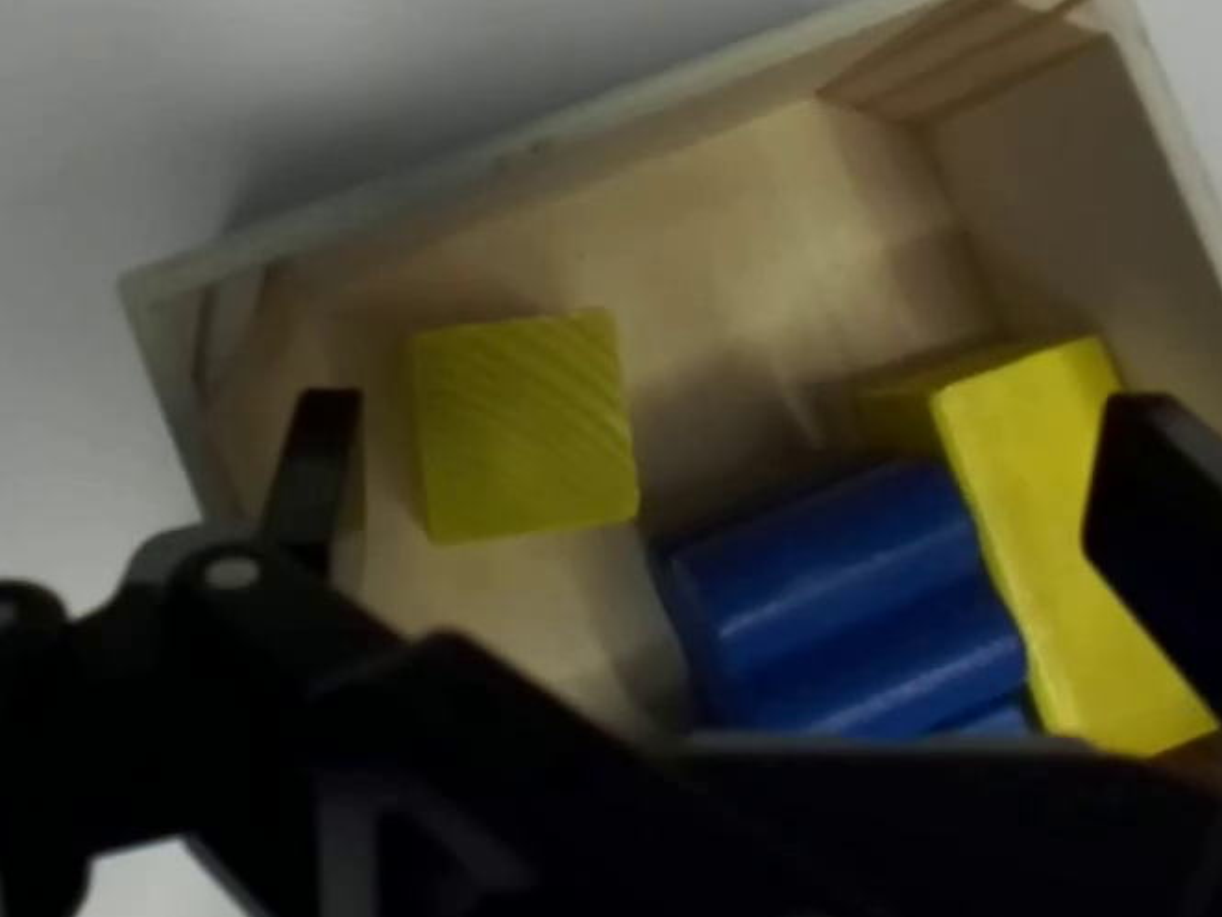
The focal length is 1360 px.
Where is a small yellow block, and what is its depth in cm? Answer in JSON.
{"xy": [525, 461], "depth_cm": 19.2}
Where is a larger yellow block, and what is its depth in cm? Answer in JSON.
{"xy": [995, 411], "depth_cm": 19.6}
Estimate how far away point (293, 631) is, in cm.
10.7
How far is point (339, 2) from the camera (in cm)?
23.0
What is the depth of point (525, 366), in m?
0.19
